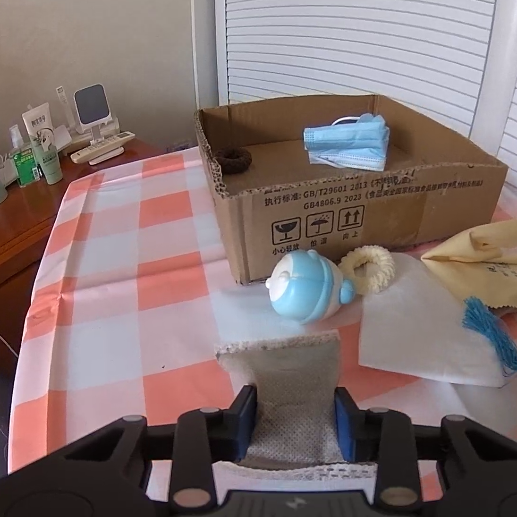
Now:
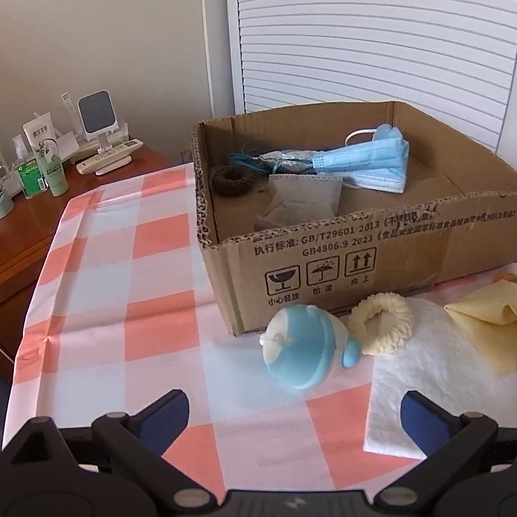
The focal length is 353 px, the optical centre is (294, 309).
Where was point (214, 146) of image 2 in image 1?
[213, 131]
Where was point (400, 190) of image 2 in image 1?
[380, 169]
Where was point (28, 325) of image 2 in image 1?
[38, 288]
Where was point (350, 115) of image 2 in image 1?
[335, 106]
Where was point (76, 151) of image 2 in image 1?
[68, 143]
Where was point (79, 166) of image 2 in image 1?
[73, 156]
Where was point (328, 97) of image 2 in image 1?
[311, 94]
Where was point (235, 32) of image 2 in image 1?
[222, 32]
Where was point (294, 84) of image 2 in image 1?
[278, 81]
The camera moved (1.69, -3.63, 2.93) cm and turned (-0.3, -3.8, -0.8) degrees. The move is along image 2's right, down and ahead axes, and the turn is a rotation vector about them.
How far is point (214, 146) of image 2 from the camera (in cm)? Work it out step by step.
In image 1: (213, 131)
Lens distortion: too large to triangulate
Estimated depth ~ 35.0 cm
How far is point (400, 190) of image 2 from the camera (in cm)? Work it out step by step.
In image 1: (380, 169)
Lens distortion: too large to triangulate
Estimated depth ~ 29.8 cm
